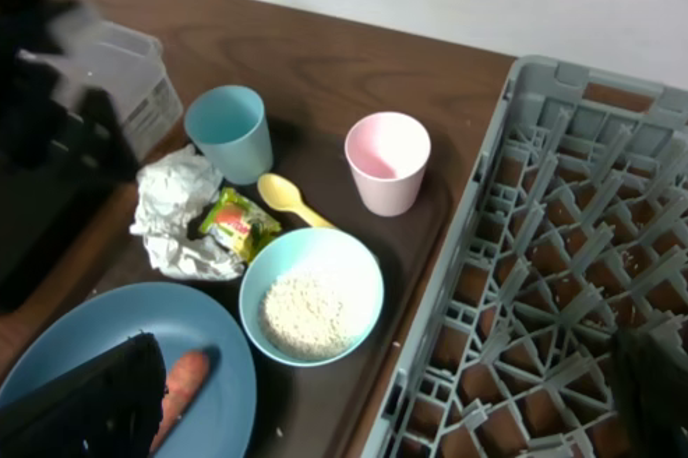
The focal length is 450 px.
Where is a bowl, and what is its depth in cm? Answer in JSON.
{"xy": [311, 246], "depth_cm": 41.3}
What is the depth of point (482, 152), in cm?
38.0
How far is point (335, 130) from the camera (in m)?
0.530
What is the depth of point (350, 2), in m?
0.608
